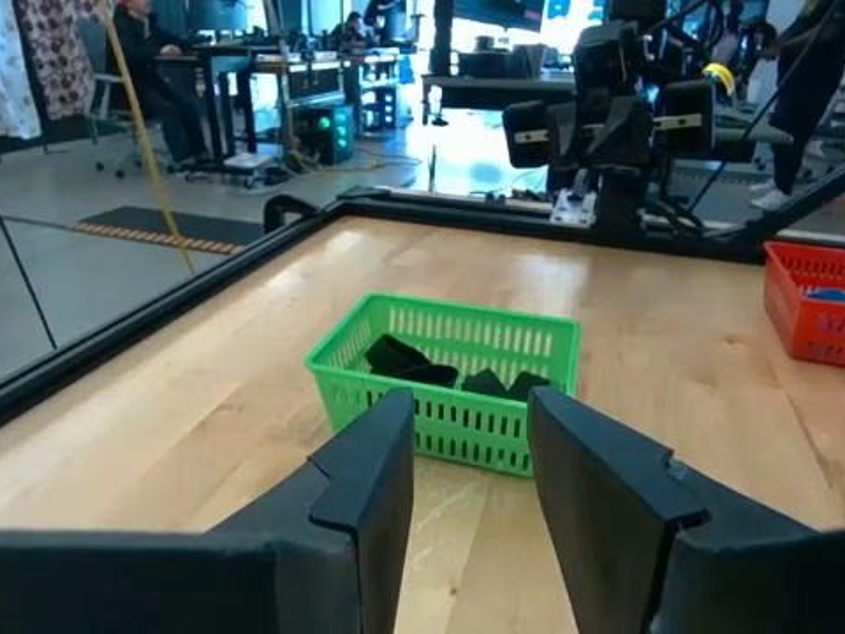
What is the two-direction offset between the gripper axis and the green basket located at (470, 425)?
Shift 1.8 cm to the right and 10.6 cm down.
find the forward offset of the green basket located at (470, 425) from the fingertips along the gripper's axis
18.2 cm along the approach axis.
